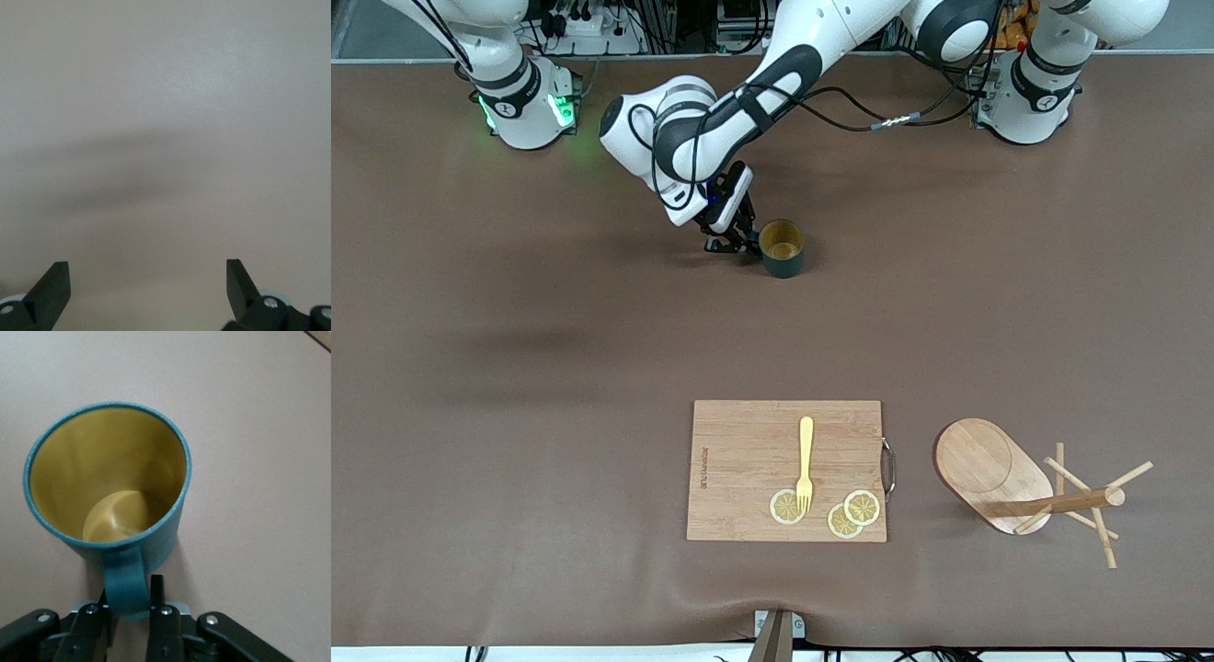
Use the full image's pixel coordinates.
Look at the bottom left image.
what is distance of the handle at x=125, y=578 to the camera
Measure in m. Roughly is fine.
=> 0.12 meters.
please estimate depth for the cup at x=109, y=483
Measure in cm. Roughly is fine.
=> 21 centimeters.
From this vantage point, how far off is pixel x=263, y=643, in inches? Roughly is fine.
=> 4 inches.
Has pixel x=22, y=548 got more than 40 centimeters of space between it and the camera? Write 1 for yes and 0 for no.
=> 0
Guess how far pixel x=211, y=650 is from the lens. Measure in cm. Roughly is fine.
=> 11 centimeters.
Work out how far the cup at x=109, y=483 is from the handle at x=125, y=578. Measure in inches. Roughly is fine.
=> 4 inches.
